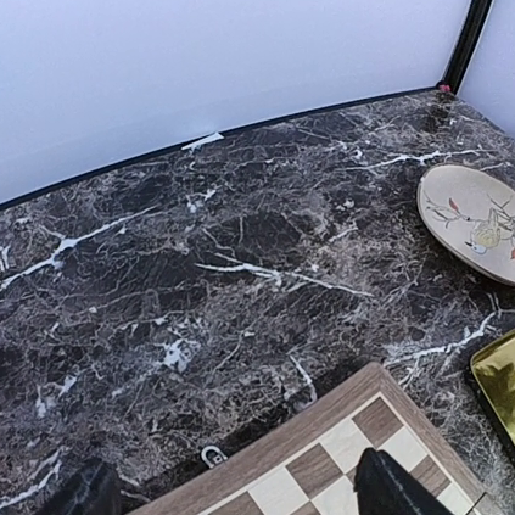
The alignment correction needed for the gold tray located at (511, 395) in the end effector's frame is 26.0 centimeters right and 15.9 centimeters down.
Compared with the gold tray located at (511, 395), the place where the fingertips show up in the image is lower.
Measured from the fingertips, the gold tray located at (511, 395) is 35.1 centimeters away.
